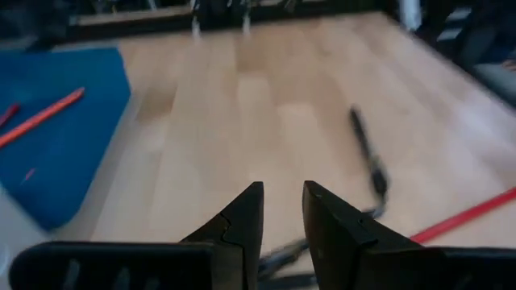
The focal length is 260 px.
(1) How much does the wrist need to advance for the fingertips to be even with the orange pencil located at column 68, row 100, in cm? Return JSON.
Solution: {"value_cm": 27.8}
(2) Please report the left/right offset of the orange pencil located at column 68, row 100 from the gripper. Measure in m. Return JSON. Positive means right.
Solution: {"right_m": -0.289}
